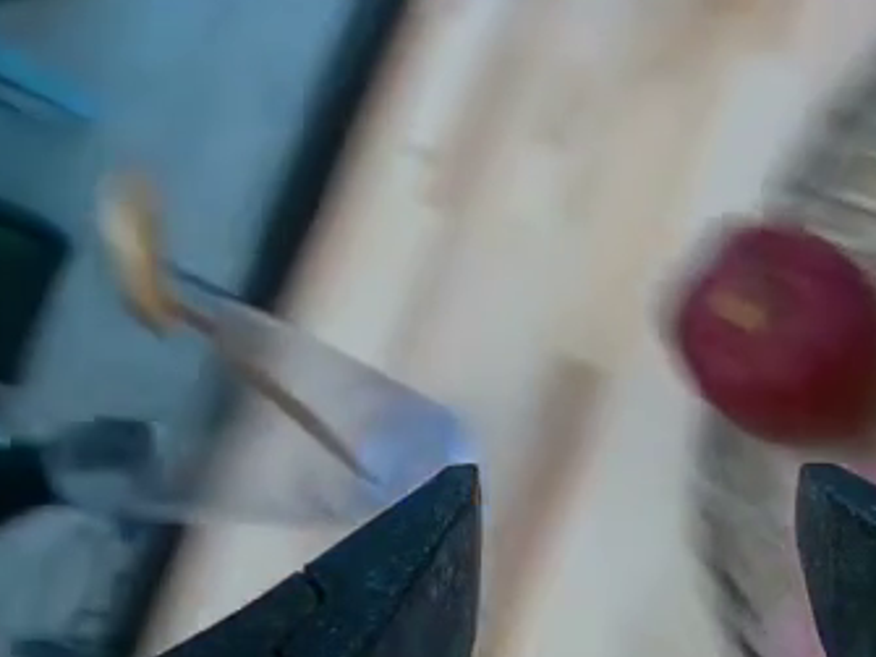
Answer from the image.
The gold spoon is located 20 cm from the end effector's fingertips.
